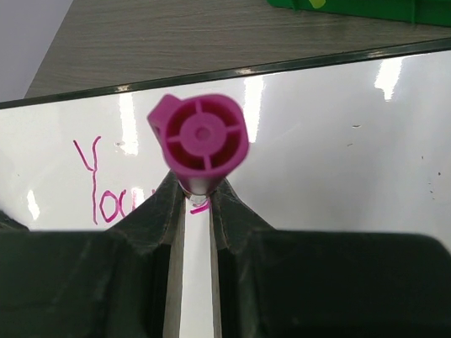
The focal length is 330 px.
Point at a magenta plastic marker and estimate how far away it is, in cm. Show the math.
Pixel: (199, 130)
Edge pixels: (188, 99), (222, 179)
Apparent size = √((222 - 188)² + (179 - 99)²) = 87 px
Real size ≈ 1.6 cm
Depth = focal length · real size / apparent size = 330 · 1.6 / 87 = 6.1 cm
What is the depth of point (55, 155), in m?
0.250
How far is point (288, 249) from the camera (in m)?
0.034
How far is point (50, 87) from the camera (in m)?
0.617
